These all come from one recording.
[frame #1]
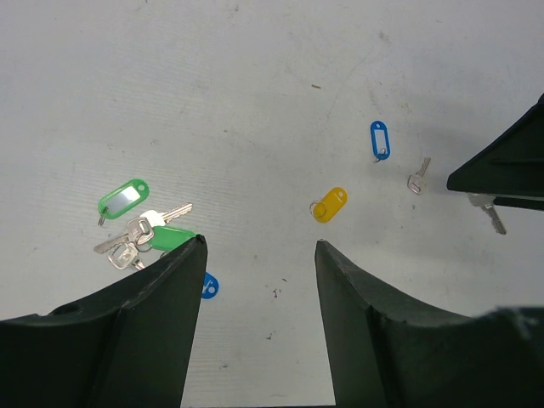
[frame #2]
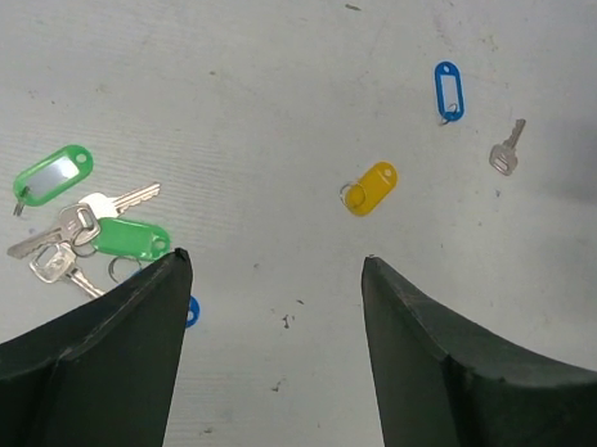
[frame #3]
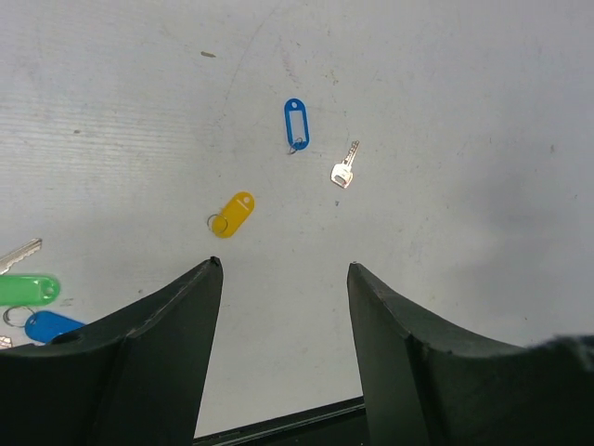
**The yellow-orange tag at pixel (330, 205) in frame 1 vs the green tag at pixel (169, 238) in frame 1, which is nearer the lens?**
the green tag

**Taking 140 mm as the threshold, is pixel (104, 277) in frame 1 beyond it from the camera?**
yes

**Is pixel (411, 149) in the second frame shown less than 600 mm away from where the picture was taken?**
yes

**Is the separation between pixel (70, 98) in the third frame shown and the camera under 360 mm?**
yes

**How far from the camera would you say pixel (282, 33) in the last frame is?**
341 mm

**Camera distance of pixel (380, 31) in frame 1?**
428 mm

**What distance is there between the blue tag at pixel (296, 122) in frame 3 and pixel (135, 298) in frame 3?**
216 mm

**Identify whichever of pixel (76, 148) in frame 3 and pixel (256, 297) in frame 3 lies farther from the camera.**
pixel (256, 297) in frame 3

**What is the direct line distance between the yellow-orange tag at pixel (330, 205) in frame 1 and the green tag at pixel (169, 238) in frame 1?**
173 mm

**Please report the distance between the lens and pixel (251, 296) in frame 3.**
348 mm

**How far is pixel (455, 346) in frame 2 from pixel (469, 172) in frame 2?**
338 mm

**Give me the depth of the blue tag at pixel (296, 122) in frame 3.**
353 mm

